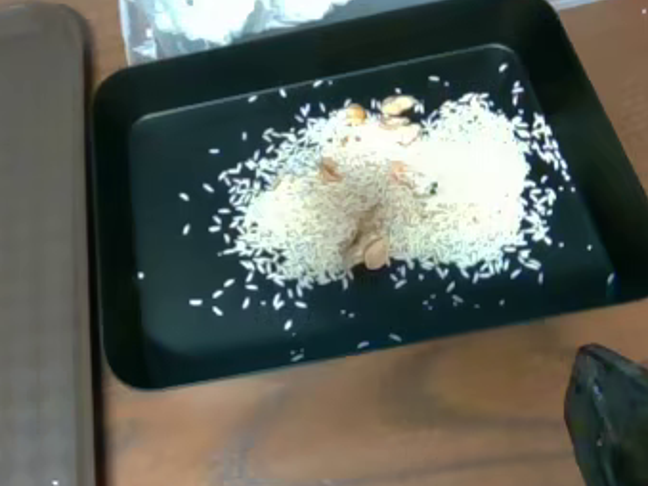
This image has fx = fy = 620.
Which direction and how far sideways to align the fingertips with the black tray seen at (144, 353)?
[1] 0.057 m right [2] 0.057 m left
Answer: 2
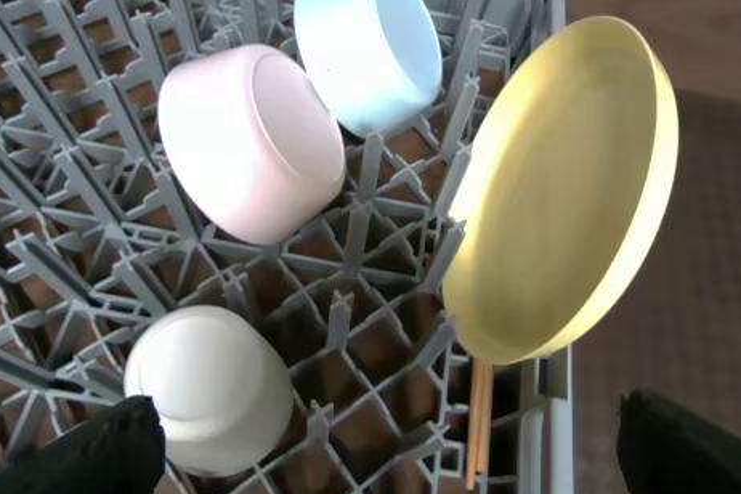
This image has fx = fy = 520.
Which direction and how far sideways to align the fingertips with the white cup?
[1] 0.069 m right [2] 0.069 m left
Answer: 2
